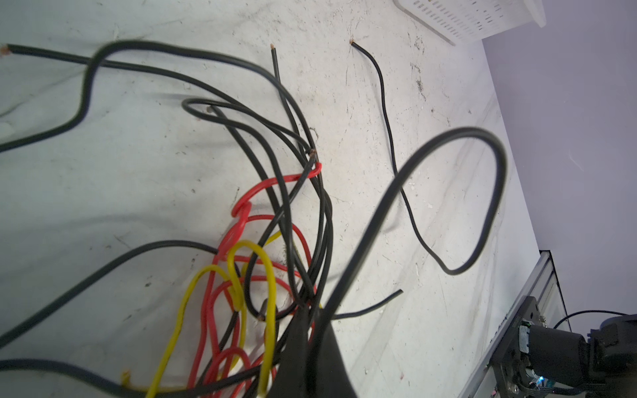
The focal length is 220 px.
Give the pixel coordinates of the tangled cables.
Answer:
[276, 224]

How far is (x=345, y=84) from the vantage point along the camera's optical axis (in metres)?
0.21

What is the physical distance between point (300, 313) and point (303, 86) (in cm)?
15.6

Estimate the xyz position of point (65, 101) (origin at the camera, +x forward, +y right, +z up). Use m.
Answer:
(0.100, -0.111, 0.039)

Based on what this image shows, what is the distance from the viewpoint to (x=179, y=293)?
112mm

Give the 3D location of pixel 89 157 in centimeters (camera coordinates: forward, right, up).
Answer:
(10.1, -10.1, 1.6)

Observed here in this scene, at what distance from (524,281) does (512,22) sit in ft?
1.30

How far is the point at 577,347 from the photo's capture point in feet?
0.92

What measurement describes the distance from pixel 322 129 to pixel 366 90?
8.0 cm

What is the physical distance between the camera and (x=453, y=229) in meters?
0.28

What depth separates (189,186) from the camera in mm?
123

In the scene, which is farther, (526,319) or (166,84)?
(526,319)

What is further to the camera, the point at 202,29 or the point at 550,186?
the point at 550,186

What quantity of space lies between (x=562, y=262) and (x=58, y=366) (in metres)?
0.81

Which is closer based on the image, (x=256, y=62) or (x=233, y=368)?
(x=233, y=368)

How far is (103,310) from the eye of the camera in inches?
3.79

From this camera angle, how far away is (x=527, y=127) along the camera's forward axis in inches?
20.21

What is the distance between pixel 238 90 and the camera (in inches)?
5.80
